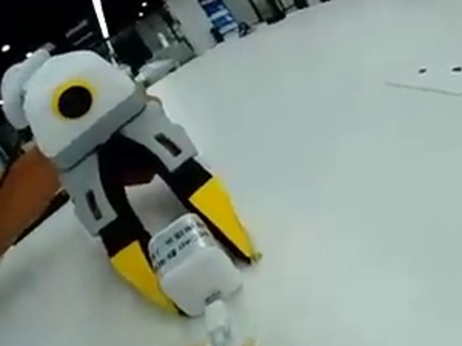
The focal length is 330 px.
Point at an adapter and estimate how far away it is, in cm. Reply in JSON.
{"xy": [187, 257], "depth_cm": 15.4}
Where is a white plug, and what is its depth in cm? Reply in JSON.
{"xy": [217, 336], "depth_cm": 13.2}
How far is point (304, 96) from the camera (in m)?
0.351
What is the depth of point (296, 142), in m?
0.268
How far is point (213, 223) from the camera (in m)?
0.180
